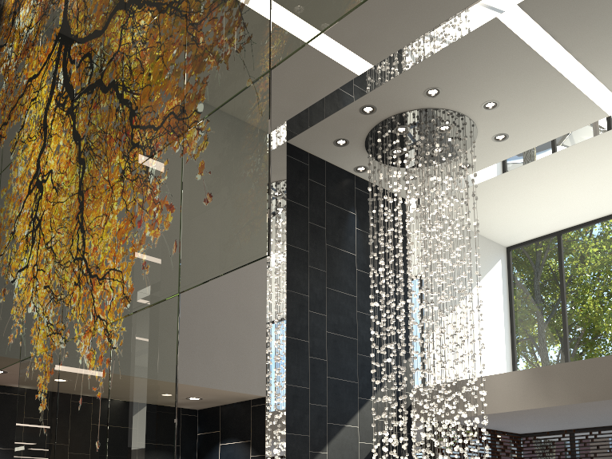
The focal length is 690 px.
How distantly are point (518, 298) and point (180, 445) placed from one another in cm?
629

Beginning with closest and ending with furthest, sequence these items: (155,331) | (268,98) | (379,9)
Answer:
(268,98)
(155,331)
(379,9)

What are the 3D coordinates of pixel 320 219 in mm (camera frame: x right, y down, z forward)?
(179, -111, 8833)

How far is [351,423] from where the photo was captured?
8.16m

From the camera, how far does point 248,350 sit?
7.39m

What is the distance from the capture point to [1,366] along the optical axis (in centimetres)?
331

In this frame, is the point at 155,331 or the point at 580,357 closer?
the point at 155,331

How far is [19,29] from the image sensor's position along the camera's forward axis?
13.5 ft

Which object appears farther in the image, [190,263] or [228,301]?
[228,301]

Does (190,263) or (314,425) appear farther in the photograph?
(314,425)

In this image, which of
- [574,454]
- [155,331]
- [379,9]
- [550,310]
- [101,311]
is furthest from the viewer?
[550,310]

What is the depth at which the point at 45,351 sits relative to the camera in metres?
2.96

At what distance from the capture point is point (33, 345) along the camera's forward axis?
3067 mm

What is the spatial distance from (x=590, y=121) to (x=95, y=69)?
677cm

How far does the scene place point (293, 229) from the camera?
8437mm

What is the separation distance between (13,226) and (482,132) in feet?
20.7

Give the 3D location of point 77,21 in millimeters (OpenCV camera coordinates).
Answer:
(-1059, -927, 3470)

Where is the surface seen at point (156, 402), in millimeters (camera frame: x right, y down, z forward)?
(-491, 556, 2194)

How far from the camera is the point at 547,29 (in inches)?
280

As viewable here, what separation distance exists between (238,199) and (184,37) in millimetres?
781

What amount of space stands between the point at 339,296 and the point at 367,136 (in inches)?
74.5

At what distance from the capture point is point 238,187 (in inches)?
84.8

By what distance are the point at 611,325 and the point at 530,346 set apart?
4.19 feet
